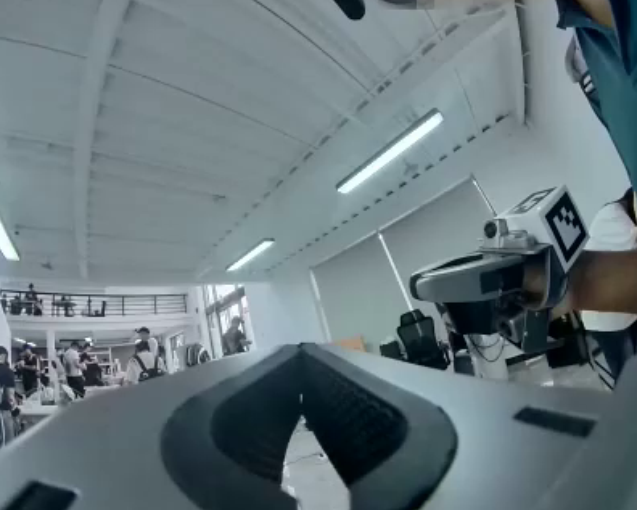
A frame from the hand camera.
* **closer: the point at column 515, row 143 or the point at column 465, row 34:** point at column 465, row 34
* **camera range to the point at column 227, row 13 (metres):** 0.9
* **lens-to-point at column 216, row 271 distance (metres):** 4.6
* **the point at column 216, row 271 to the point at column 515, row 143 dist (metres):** 5.4
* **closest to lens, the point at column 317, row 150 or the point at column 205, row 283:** point at column 317, row 150
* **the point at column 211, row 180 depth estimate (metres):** 2.1
